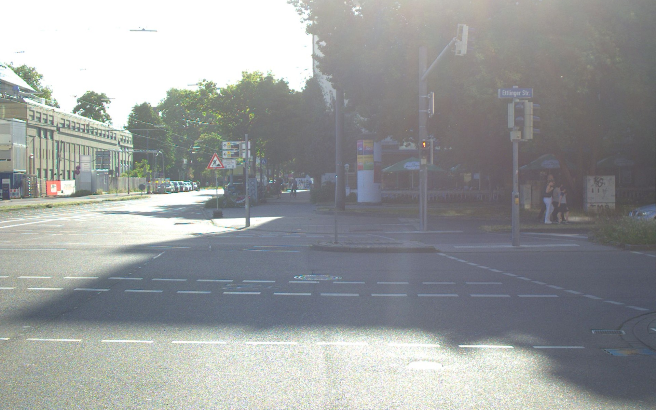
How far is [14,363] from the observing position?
32.9 feet

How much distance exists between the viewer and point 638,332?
12780 millimetres

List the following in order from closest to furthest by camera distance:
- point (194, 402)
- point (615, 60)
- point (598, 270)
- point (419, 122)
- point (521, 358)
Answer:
1. point (194, 402)
2. point (521, 358)
3. point (598, 270)
4. point (615, 60)
5. point (419, 122)

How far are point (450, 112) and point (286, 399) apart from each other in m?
42.4

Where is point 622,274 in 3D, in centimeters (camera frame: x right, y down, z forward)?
(496, 123, 1956)

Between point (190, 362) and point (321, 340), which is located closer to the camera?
point (190, 362)

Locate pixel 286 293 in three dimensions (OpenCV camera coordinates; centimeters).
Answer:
(-56, 130, 1649)

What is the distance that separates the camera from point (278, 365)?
10.1 meters

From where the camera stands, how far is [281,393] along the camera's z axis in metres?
8.82

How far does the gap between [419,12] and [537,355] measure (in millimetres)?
36843

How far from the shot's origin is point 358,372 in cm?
978

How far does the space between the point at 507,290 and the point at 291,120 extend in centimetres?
5866

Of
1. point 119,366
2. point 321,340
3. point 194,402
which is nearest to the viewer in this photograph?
point 194,402

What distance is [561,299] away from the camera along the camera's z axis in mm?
16027

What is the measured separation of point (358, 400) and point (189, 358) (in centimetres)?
236

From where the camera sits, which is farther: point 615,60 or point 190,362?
point 615,60

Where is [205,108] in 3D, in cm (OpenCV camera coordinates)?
(-813, -618, 7906)

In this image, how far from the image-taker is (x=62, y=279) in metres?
18.0

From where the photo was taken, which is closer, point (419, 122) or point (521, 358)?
point (521, 358)

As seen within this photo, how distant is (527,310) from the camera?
14907 mm

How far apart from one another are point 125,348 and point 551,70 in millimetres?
34255

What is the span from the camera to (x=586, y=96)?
44.7m

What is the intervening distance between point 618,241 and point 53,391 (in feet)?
61.5
